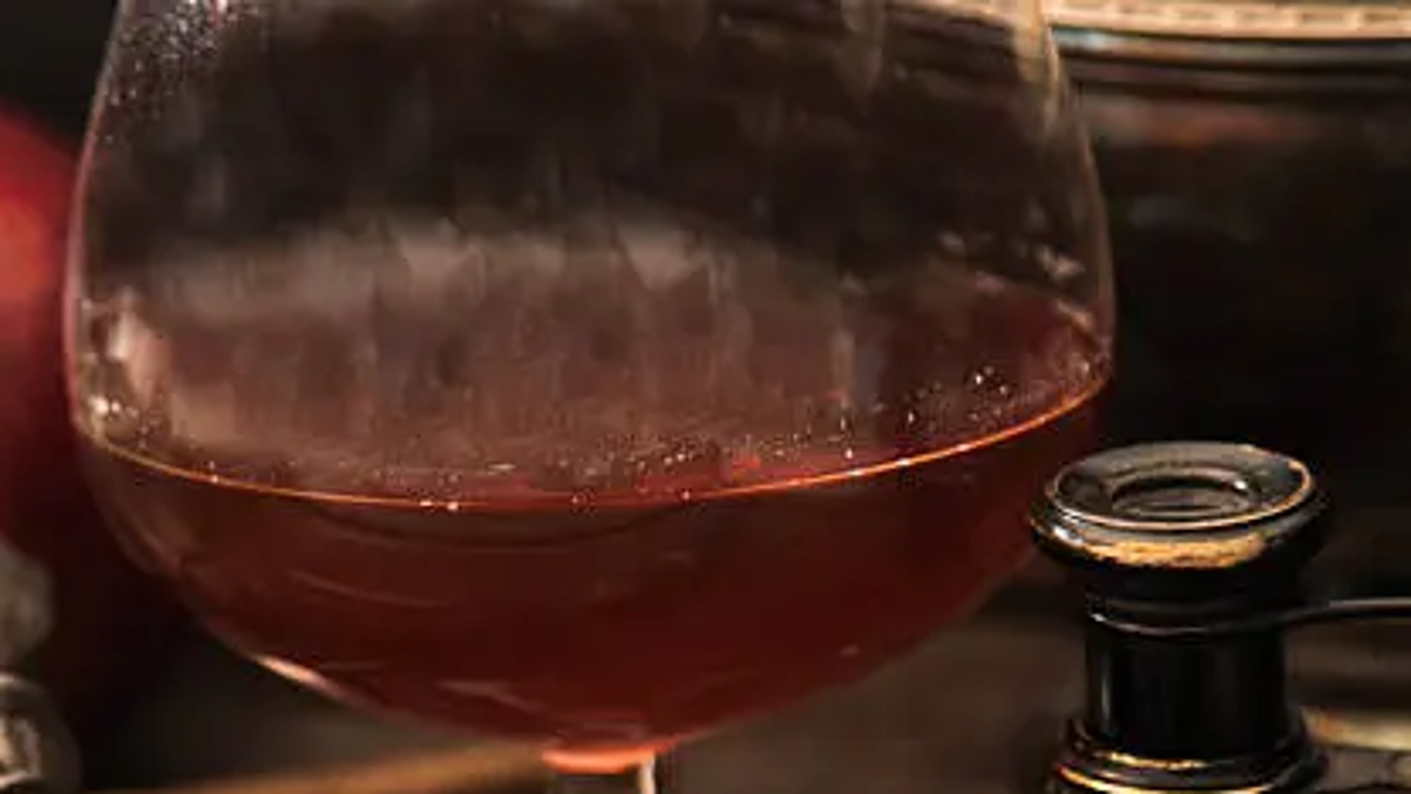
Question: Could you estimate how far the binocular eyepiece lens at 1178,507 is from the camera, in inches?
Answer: 17.8 in

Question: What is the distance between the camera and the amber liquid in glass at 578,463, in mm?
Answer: 468 mm

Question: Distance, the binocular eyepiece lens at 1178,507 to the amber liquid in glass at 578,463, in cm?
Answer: 5.6 cm

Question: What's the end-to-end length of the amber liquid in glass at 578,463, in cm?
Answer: 9.3 cm

